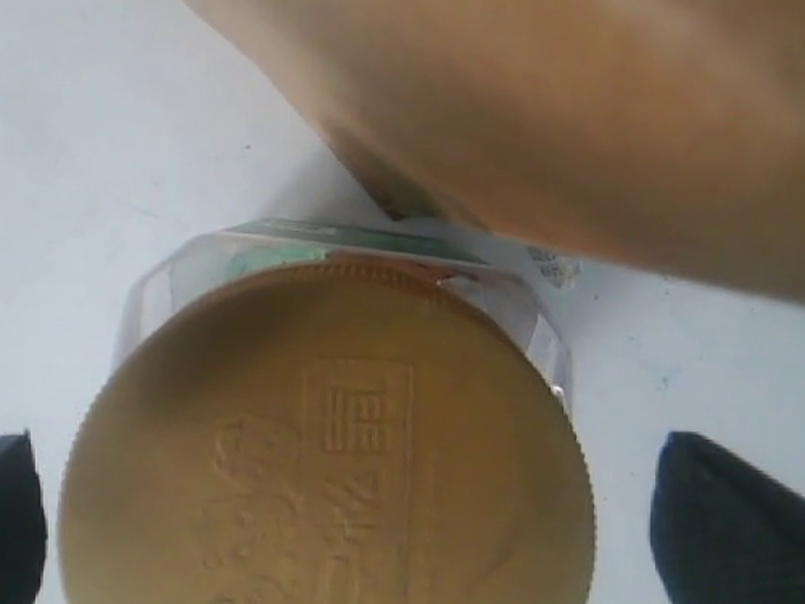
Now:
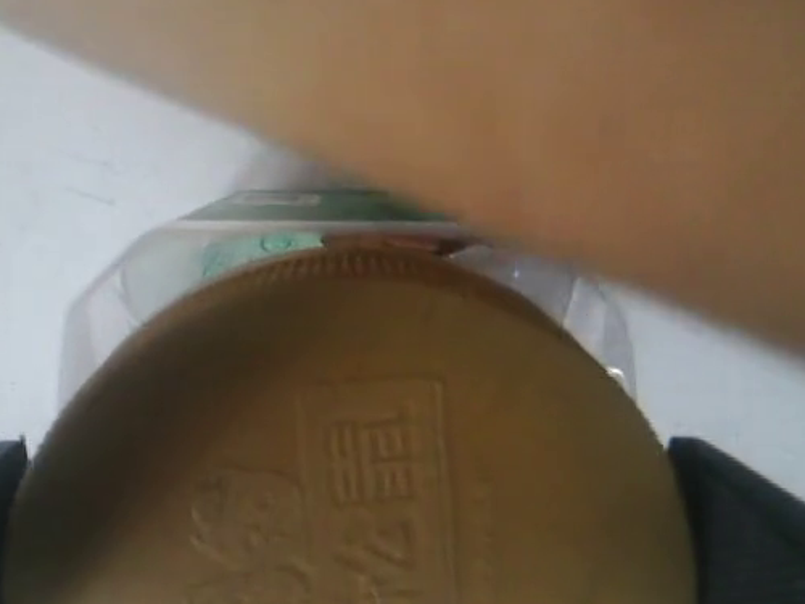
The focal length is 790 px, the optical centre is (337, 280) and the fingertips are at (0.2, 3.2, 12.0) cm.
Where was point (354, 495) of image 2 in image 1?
[338, 445]
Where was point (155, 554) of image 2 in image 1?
[183, 473]
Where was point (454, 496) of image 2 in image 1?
[414, 456]
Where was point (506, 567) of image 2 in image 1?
[447, 516]
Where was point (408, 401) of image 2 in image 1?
[387, 379]
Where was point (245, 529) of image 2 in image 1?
[253, 461]
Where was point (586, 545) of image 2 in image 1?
[510, 506]
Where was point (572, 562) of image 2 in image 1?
[498, 519]
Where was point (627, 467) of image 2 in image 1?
[548, 451]
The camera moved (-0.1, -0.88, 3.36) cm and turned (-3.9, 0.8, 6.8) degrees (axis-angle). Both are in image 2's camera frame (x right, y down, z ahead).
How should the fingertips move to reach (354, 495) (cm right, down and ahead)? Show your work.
Same point in image 1: (338, 445)
Lens distortion: small
Without the rotation = (338, 445) rotated by (3.9, -0.8, -6.8) degrees = (343, 389)
Disparity in y = 389 - 495 = -106 px
Pixels from centre = 389 - 280 = 109 px
Depth = (focal length × move down - pixels from centre × move ahead) / disparity = (790 × (-0.88) - 109 × 3.36) / (-106) = (-695.2 - 366.24) / (-106) = -1061.44 / (-106) = 10.0 cm
Right of the camera = (x - centre x) × depth / focal length = (354 - 337) × 10.0 / 790 = 0.2 cm
Down from the camera = (y - centre y) × depth / focal length = (495 - 280) × 10.0 / 790 = 2.7 cm
From the fingertips = (right, down, depth) - fingertips = (0.2, 2.7, 10.0) - (0.2, 3.2, 12.0) = (0.0, -0.5, -2.0) cm
Between the fingers? maybe
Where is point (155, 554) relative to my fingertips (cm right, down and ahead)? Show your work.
Same point in image 1: (183, 473)
Lens distortion: small
Without the rotation = (183, 473) rotated by (3.9, -0.8, -6.8) degrees = (194, 435)
Disparity in y = 435 - 554 = -119 px
Pixels from centre = 435 - 280 = 155 px
Depth = (focal length × move down - pixels from centre × move ahead) / disparity = (790 × (-0.88) - 155 × 3.36) / (-119) = (-695.2 - 520.8) / (-119) = -1216 / (-119) = 10.2 cm
Right of the camera = (x - centre x) × depth / focal length = (155 - 337) × 10.2 / 790 = -2.3 cm
Down from the camera = (y - centre y) × depth / focal length = (554 - 280) × 10.2 / 790 = 3.5 cm
From the fingertips = (right, down, depth) - fingertips = (-2.3, 3.5, 10.2) - (0.2, 3.2, 12.0) = (-2.5, 0.3, -1.8) cm
Between the fingers? maybe
